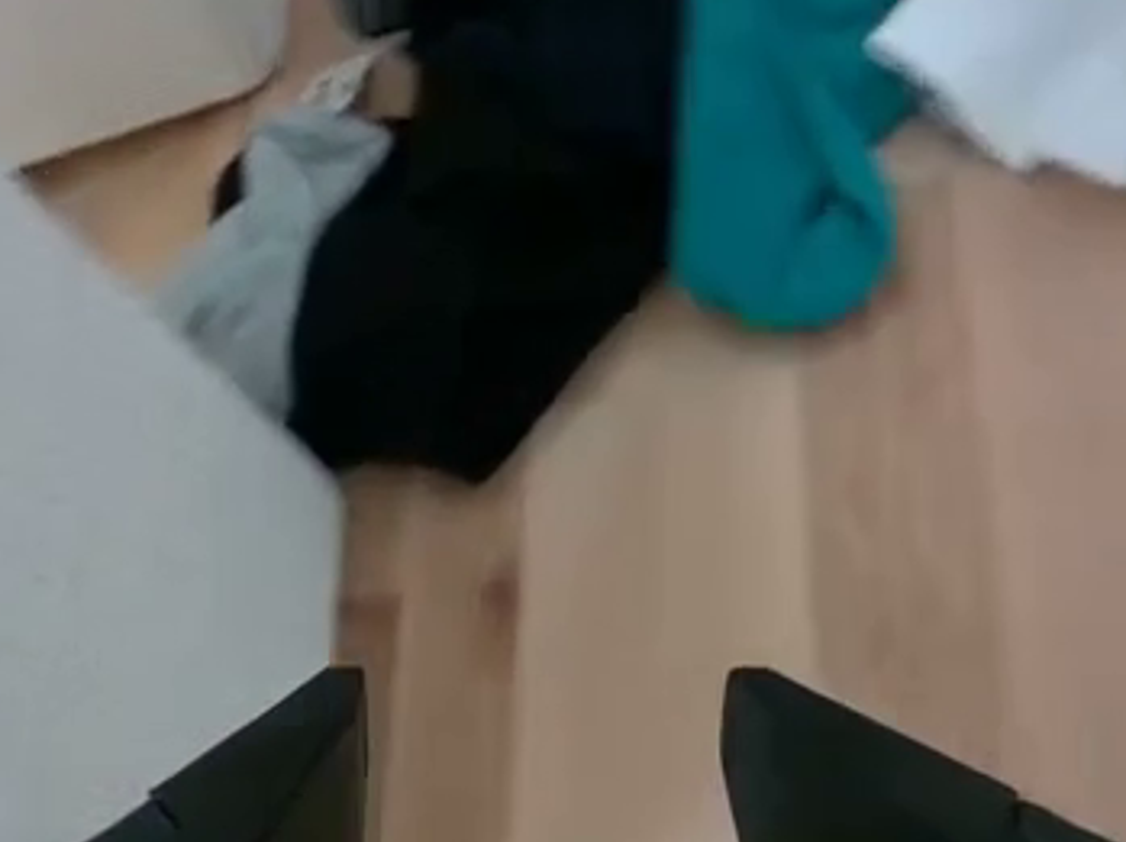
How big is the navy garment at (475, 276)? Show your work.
Real size ~ 12.2 cm
Opposite edges: (368, 458), (561, 133)
Size in pixels = sqrt((561 - 368)**2 + (458 - 133)**2) = 378 px
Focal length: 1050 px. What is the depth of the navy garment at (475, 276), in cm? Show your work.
Depth = focal length * real size / size in pixels = 1050 * 12.2 / 378 = 33.9 cm
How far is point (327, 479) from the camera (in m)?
0.362
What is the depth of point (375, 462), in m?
0.370
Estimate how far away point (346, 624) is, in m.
0.355
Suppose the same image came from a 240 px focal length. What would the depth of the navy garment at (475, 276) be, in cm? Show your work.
Depth = focal length * real size / size in pixels = 240 * 12.2 / 378 = 7.7 cm
